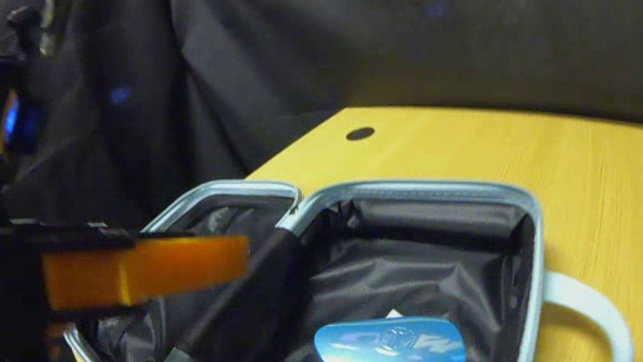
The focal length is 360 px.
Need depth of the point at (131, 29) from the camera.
72.5 cm
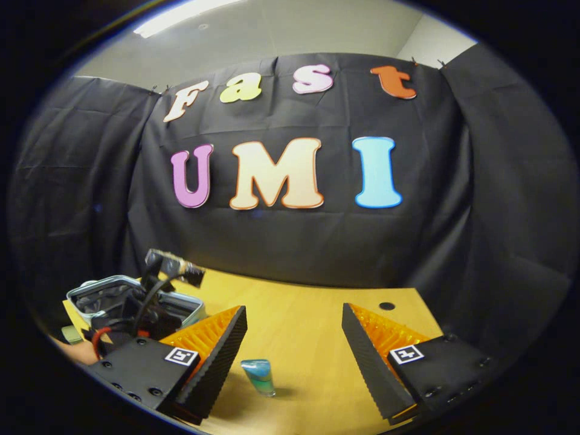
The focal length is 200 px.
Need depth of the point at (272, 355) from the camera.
34.9 cm
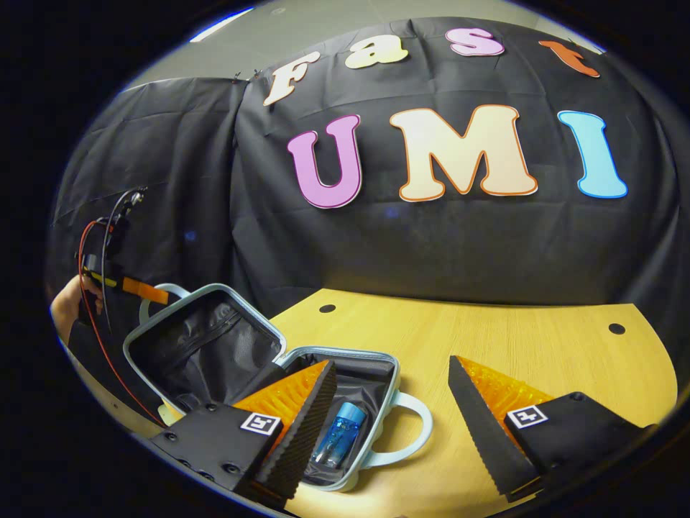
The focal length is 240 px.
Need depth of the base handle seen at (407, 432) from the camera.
25.7 cm
